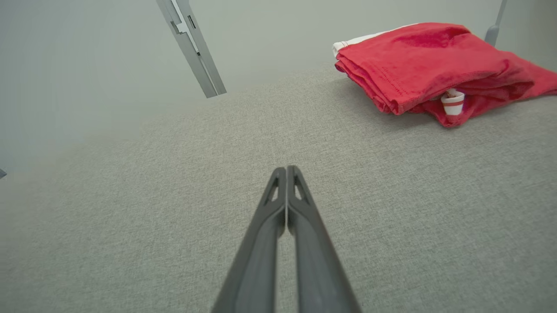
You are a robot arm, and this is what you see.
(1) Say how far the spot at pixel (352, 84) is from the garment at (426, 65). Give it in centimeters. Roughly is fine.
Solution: 12
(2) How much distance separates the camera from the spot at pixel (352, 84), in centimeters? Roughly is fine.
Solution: 33
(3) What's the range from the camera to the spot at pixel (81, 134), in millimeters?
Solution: 801
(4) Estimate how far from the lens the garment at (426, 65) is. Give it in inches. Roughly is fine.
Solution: 8
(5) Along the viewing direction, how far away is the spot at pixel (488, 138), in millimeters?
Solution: 198
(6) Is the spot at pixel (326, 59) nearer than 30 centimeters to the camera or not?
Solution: no
